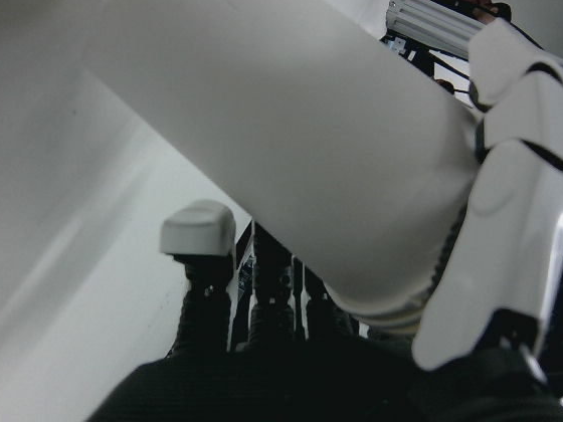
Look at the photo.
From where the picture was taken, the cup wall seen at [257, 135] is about 4.1 inches away.
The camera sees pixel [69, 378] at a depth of 11.4 inches.
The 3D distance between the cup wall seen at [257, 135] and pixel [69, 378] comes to 10.0 inches.
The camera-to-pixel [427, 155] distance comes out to 4.1 inches.
